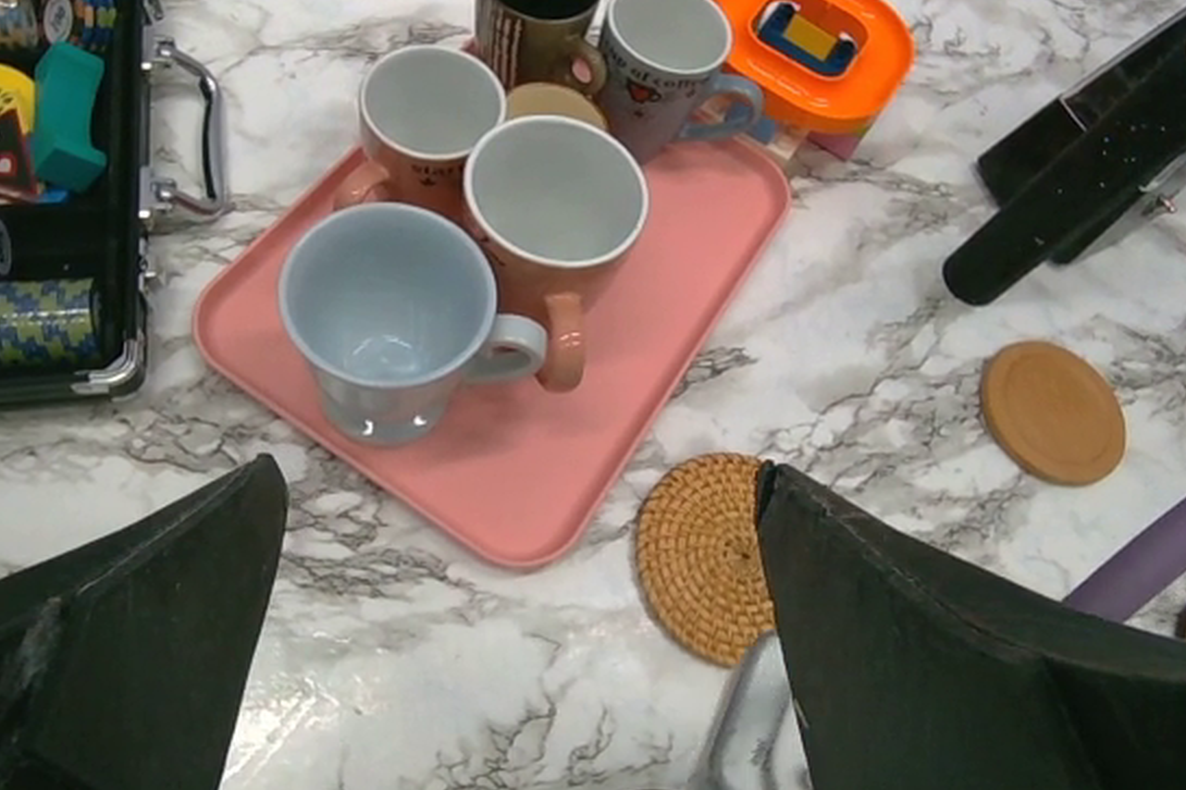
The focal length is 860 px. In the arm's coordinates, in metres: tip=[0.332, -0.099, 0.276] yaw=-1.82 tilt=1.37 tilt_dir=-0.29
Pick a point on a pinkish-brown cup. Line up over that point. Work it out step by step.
Pinkish-brown cup: pixel (556, 192)
Going straight down, the gripper lands at: (429, 695)
Error right in the image ≈ 0.039 m
Error up in the image ≈ 0.213 m
Image right, in the arm's axes = (cos(yaw), sin(yaw)) = (cos(-1.82), sin(-1.82)) = (-0.247, -0.969)
Image up, in the arm's axes = (-sin(yaw), cos(yaw)) = (0.969, -0.247)
Move = error right × image right + error up × image up = 0.039 × (-0.247, -0.969) + 0.213 × (0.969, -0.247) = (0.197, -0.090) m
Target = tip + move = (0.332, -0.099) + (0.197, -0.090) = (0.529, -0.189) m
Distance to move = √(0.197² + (-0.090)²) = 0.217 m
Lined up already (within 0.02 m)? 0.217 ≥ 0.02, so no
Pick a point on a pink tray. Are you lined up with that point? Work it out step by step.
Pink tray: pixel (512, 475)
Going straight down, the gripper lands at: (429, 695)
Error right in the image ≈ 0.034 m
Error up in the image ≈ 0.103 m
Image right, in the arm's axes = (cos(yaw), sin(yaw)) = (cos(-1.82), sin(-1.82)) = (-0.247, -0.969)
Image up, in the arm's axes = (-sin(yaw), cos(yaw)) = (0.969, -0.247)
Move = error right × image right + error up × image up = 0.034 × (-0.247, -0.969) + 0.103 × (0.969, -0.247) = (0.091, -0.058) m
Target = tip + move = (0.332, -0.099) + (0.091, -0.058) = (0.423, -0.157) m
Distance to move = √(0.091² + (-0.058)²) = 0.108 m
Lined up (within 0.02 m)? 0.108 ≥ 0.02, so no
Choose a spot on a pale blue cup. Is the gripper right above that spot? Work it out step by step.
Pale blue cup: pixel (666, 35)
Going straight down, the gripper lands at: (429, 695)
Error right in the image ≈ 0.102 m
Error up in the image ≈ 0.334 m
Image right, in the arm's axes = (cos(yaw), sin(yaw)) = (cos(-1.82), sin(-1.82)) = (-0.247, -0.969)
Image up, in the arm's axes = (-sin(yaw), cos(yaw)) = (0.969, -0.247)
Move = error right × image right + error up × image up = 0.102 × (-0.247, -0.969) + 0.334 × (0.969, -0.247) = (0.298, -0.181) m
Target = tip + move = (0.332, -0.099) + (0.298, -0.181) = (0.630, -0.280) m
Distance to move = √(0.298² + (-0.181)²) = 0.349 m
Lined up (within 0.02 m)? 0.349 ≥ 0.02, so no
